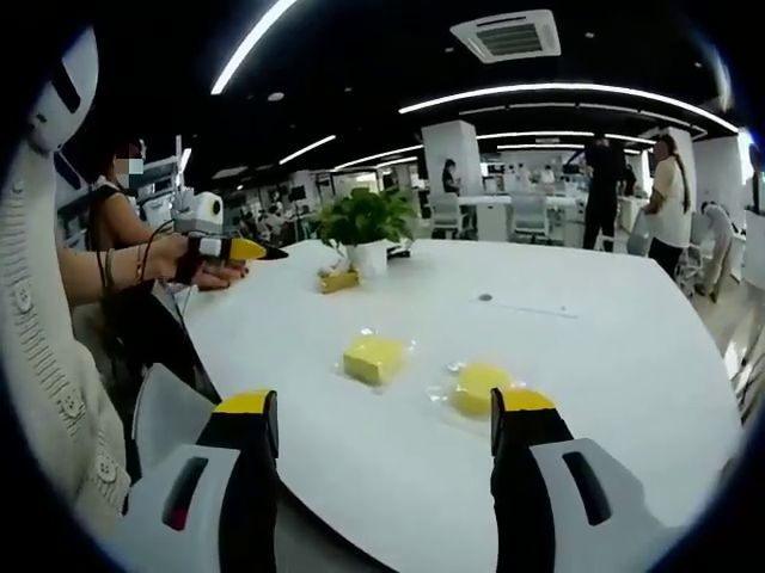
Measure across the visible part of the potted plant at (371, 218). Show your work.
True size ≈ 28.9 cm
Edge pixels: (345, 250), (397, 189)
Size in the image = √((397 − 345)² + (250 − 189)²) = 80 px
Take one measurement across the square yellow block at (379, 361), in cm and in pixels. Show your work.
True size ≈ 10.2 cm
Edge pixels: (345, 353), (400, 367)
Size in the image = √((400 − 345)² + (367 − 353)²) = 57 px
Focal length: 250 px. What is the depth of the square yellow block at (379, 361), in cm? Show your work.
Distance = focal length × true size / size in the image = 250 × 10.2 / 57 = 44.7 cm
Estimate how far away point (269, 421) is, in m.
0.08
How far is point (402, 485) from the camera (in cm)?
22.4
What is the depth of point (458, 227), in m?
3.22
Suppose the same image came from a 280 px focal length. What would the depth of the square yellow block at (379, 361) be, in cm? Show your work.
Distance = focal length × true size / size in the image = 280 × 10.2 / 57 = 50.1 cm
